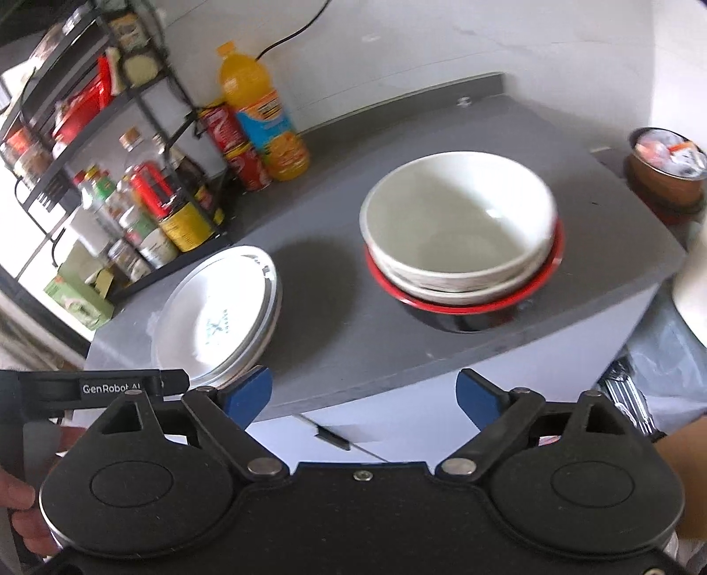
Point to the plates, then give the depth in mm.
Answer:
(216, 316), 409 mm

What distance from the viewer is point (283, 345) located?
1.163ft

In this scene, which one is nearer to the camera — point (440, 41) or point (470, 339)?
point (470, 339)

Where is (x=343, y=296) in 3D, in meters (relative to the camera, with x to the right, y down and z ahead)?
(-0.021, 0.004, 0.368)

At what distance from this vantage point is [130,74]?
1.020ft

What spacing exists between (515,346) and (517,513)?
27.4 centimetres

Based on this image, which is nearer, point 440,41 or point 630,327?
point 630,327

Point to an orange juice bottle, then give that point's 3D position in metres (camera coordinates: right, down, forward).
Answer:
[266,119], at (-0.159, -0.285, 0.472)

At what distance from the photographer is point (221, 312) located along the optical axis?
0.411 metres

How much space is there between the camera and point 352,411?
14.04 inches

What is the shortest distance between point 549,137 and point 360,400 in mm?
482

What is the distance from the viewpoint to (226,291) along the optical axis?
42.3cm

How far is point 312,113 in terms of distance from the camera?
0.563 m

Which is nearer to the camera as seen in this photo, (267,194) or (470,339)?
(470,339)

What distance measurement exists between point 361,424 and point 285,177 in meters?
0.442

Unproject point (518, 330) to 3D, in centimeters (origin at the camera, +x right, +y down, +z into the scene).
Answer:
(14.5, 3.5, 27.8)

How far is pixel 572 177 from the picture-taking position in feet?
1.178

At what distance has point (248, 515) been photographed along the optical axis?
42 millimetres

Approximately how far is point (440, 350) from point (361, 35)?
540mm

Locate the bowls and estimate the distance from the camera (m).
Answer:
(461,229), 0.298 m
